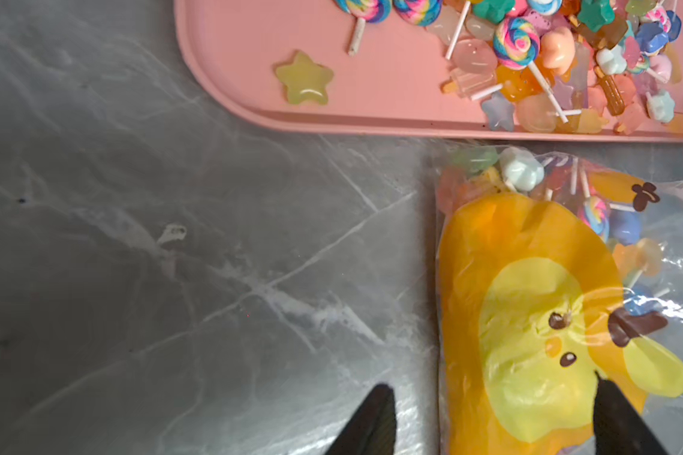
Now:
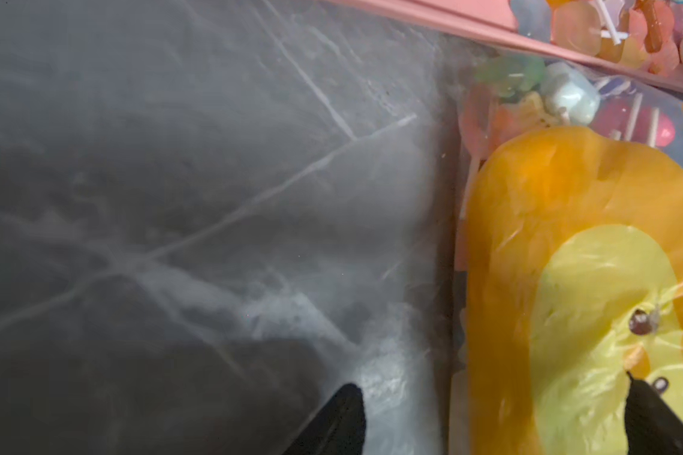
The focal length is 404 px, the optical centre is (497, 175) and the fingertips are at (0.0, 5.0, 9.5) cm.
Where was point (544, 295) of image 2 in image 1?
[487, 306]
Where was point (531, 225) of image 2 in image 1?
[478, 259]
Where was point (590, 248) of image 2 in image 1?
[519, 273]
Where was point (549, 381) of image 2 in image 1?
[492, 362]
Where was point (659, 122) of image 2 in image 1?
[587, 182]
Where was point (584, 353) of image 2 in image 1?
[515, 342]
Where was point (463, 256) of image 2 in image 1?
[439, 282]
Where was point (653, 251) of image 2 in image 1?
[564, 274]
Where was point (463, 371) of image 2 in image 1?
[443, 360]
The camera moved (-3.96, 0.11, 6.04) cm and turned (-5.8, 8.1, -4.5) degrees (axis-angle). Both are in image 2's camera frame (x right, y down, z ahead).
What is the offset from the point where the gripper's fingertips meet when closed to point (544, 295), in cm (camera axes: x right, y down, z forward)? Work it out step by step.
In image 1: (487, 306)
Lens distortion: small
With the camera's turn undone = (487, 306) rotated by (5.8, -8.1, 4.5) degrees = (422, 260)
Disparity in x = 422 − 544 = -122 px
Pixels from centre = 422 − 497 = -75 px
Depth = (focal length × move right − pixels from centre × move ahead) ÷ disparity = (404 × (-3.96) − (-75) × 6.04) ÷ (-122) = (-1599.84 − (-453)) ÷ (-122) = -1146.84 ÷ (-122) = 9.4 cm
Right of the camera ≈ 1.1 cm
Down from the camera ≈ 2.6 cm
Offset = (right, down, depth) − fingertips = (1.1, 2.6, 9.4) − (0.0, 5.0, 9.5) = (1.1, -2.4, -0.1) cm
Between the fingers? no
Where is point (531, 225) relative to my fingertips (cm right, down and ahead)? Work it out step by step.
In image 1: (478, 259)
Lens distortion: small
With the camera's turn undone = (478, 259) rotated by (5.8, -8.1, 4.5) degrees = (416, 214)
Disparity in x = 416 − 531 = -115 px
Pixels from centre = 416 − 497 = -81 px
Depth = (focal length × move right − pixels from centre × move ahead) ÷ disparity = (404 × (-3.96) − (-81) × 6.04) ÷ (-115) = (-1599.84 − (-489.24)) ÷ (-115) = -1110.6 ÷ (-115) = 9.7 cm
Right of the camera = (x − centre x) × depth ÷ focal length = (531 − 497) × 9.7 ÷ 404 = 0.8 cm
Down from the camera = (y − centre y) × depth ÷ focal length = (225 − 175) × 9.7 ÷ 404 = 1.2 cm
Offset = (right, down, depth) − fingertips = (0.8, 1.2, 9.7) − (0.0, 5.0, 9.5) = (0.8, -3.8, 0.2) cm
Between the fingers? no
